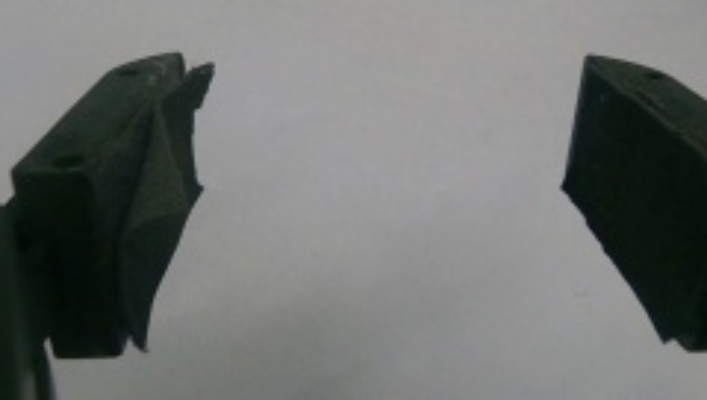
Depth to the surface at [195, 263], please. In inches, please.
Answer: 5.9 in
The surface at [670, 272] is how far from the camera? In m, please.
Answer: 0.087 m
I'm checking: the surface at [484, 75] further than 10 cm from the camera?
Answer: yes
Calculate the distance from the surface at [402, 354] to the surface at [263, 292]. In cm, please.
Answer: 3.4 cm
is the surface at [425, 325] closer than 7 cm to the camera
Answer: no
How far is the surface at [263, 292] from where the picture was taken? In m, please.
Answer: 0.148 m
